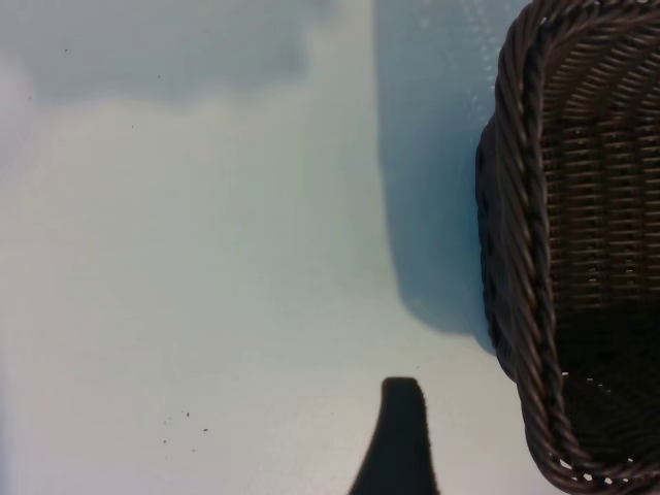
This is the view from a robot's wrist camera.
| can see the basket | YES |
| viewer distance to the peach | peach not found |
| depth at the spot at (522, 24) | 239 mm |
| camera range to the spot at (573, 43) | 279 mm |
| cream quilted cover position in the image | can't see any cream quilted cover |
